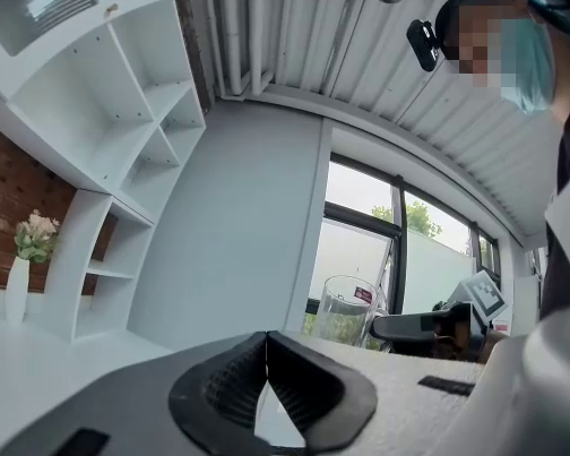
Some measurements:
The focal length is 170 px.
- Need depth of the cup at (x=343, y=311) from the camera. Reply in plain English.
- The camera depth at the cup at (x=343, y=311) is 183 millimetres.
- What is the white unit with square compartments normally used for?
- It is used for storing and displaying things.
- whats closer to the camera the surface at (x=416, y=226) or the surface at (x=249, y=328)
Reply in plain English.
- Checking the surface at (x=416, y=226) against the surface at (x=249, y=328), the one with less depth is the surface at (x=249, y=328).
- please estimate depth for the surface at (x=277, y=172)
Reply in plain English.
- The surface at (x=277, y=172) sits 1259 millimetres from the camera.
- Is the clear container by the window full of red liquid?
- No, it looks empty.
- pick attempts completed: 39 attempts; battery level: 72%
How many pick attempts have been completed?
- 39 attempts
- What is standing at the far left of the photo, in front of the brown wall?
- a white vase of flowers
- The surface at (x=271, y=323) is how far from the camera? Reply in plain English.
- In this image, the depth of the surface at (x=271, y=323) is roughly 897 millimetres.
